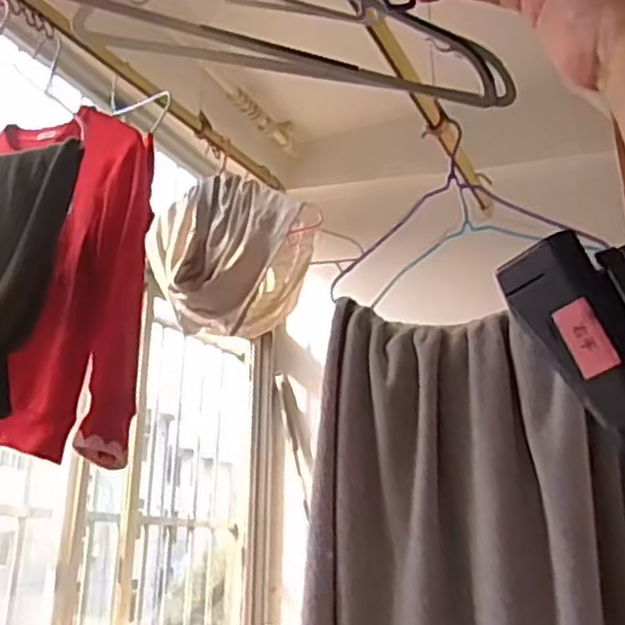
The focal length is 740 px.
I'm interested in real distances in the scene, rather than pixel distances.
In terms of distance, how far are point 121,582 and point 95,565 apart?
0.272ft

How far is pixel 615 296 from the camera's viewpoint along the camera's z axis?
0.818ft

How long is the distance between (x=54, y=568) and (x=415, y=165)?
1534 mm

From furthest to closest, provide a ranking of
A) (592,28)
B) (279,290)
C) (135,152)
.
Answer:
(279,290) > (135,152) > (592,28)

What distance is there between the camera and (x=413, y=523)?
100.1cm

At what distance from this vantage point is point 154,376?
220.2cm

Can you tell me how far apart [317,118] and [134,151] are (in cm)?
168.9

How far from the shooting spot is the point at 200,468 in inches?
94.15

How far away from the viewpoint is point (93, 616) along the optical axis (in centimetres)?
173.4

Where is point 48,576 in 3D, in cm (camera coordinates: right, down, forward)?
(-58.1, 57.8, 162.7)

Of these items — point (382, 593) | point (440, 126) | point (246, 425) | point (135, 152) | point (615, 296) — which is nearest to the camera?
point (615, 296)

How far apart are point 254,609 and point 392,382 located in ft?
5.102

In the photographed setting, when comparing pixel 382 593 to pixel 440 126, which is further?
pixel 440 126

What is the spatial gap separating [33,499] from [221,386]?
92.9 cm

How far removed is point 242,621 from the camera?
234.2 centimetres

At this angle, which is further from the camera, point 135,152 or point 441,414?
point 441,414

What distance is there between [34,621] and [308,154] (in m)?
1.604

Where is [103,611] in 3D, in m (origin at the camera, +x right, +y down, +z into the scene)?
(-0.491, 0.694, 1.751)

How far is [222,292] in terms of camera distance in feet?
4.237

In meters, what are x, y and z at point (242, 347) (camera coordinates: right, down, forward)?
(-0.253, 0.123, 2.637)

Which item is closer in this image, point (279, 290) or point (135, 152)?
point (135, 152)

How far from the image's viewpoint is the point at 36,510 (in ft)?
5.394

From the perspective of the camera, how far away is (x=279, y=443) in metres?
2.471
